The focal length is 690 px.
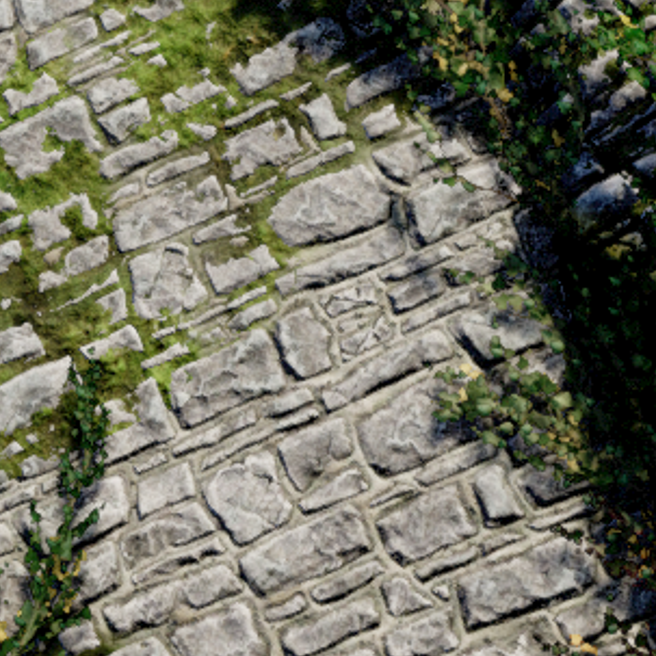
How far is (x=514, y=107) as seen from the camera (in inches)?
269

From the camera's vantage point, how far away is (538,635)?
680cm

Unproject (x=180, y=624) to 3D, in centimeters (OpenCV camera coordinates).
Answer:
(-147, 295, 728)

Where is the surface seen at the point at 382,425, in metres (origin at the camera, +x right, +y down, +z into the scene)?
(0.56, 0.96, 7.10)

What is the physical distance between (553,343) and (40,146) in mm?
5972

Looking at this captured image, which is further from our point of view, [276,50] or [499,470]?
[276,50]

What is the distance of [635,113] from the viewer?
619 cm

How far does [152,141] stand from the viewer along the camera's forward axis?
7.59 m

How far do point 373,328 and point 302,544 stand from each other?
7.48 feet

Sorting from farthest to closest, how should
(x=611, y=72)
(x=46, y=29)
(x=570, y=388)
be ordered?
(x=46, y=29)
(x=570, y=388)
(x=611, y=72)

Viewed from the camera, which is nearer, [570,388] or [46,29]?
[570,388]

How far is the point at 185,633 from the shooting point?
23.8 feet

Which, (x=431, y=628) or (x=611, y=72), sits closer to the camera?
(x=611, y=72)

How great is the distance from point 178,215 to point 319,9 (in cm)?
275

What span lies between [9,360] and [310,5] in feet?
16.8

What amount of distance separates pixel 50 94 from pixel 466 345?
5436 millimetres

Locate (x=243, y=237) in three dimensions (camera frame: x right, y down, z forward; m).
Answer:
(-0.90, -1.00, 7.39)

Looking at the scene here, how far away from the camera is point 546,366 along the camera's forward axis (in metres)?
6.90

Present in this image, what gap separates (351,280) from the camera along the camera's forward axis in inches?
284

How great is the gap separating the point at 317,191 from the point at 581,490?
4.00 metres

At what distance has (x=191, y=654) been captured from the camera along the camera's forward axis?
725cm

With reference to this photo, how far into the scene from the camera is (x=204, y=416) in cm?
735

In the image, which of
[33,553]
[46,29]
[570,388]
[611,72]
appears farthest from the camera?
[46,29]
